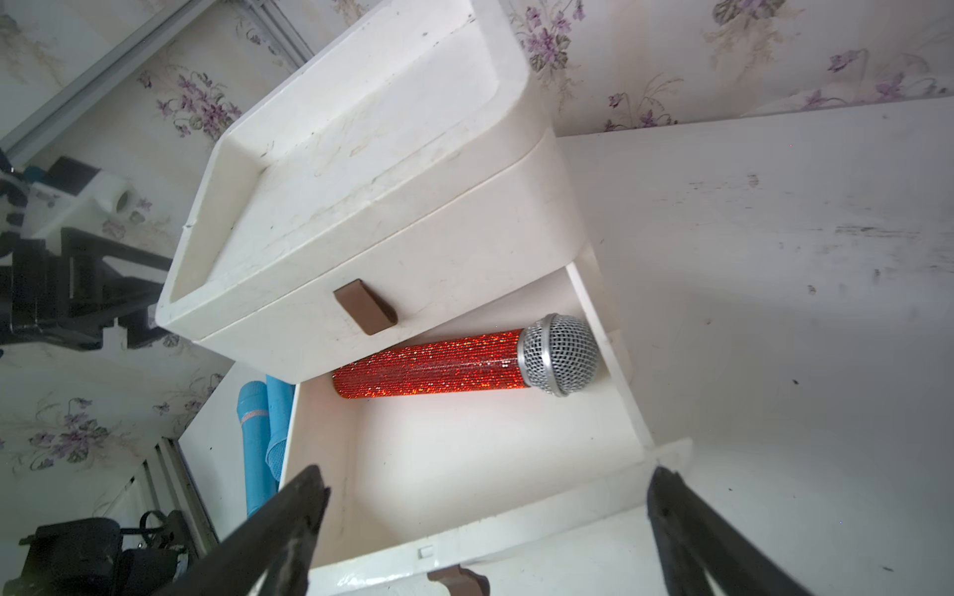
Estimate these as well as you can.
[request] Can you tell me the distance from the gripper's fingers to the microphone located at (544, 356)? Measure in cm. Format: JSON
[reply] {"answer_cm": 12.1}
